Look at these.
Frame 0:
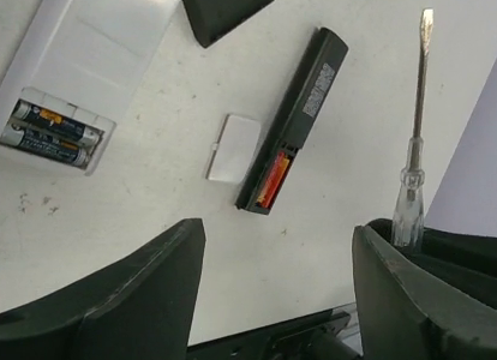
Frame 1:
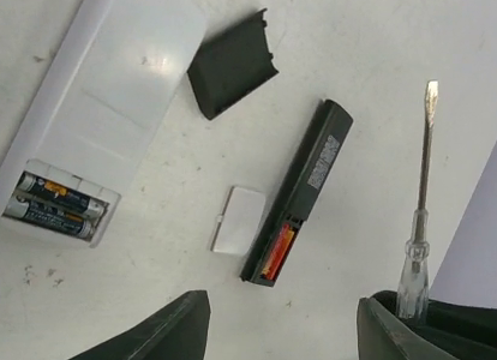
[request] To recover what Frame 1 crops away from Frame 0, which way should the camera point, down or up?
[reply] down
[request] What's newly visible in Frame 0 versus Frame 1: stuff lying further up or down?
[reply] down
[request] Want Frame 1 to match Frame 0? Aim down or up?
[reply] down
